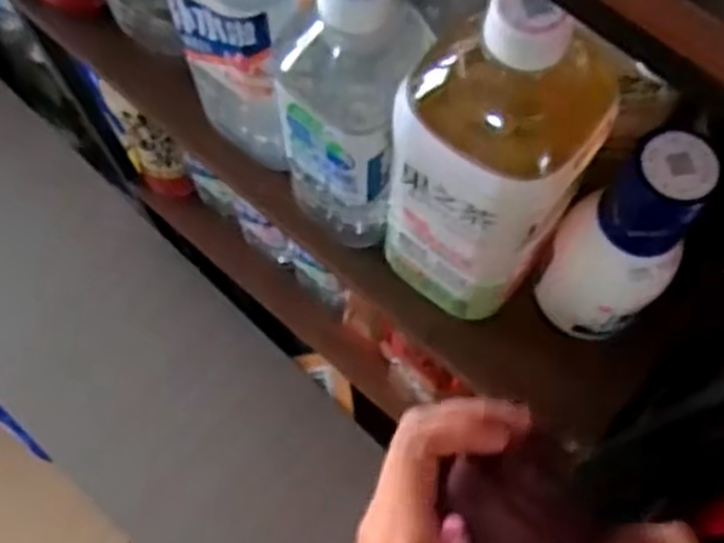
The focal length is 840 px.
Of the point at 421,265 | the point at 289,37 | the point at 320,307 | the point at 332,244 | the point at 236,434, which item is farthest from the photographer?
the point at 236,434

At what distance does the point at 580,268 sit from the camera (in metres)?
0.42

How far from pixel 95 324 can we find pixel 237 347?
0.615 ft

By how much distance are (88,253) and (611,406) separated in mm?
686

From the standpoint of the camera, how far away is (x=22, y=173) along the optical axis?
0.98 m

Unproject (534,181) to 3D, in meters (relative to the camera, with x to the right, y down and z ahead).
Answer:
(0.068, -0.035, 0.331)

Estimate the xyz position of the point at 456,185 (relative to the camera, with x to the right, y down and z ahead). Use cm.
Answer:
(3.9, -3.5, 34.3)

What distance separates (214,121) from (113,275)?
1.729ft

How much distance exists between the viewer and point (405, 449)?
35.2 cm

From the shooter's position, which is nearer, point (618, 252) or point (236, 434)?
point (618, 252)

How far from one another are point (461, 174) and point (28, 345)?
2.541 feet

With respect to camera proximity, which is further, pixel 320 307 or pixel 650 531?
pixel 320 307

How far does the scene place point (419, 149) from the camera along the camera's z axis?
0.34m

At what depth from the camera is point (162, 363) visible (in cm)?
97.7

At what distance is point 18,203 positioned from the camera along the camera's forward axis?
3.202ft

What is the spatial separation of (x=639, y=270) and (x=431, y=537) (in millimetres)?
159

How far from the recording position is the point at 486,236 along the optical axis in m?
0.36

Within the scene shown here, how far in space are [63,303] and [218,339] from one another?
0.629 ft

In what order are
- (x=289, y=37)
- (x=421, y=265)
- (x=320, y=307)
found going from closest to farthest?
(x=289, y=37), (x=421, y=265), (x=320, y=307)

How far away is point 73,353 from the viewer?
0.99 metres

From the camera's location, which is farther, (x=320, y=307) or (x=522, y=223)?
(x=320, y=307)

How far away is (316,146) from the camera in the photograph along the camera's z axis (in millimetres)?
407

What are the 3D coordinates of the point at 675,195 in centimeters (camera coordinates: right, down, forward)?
(12.7, -3.1, 33.9)
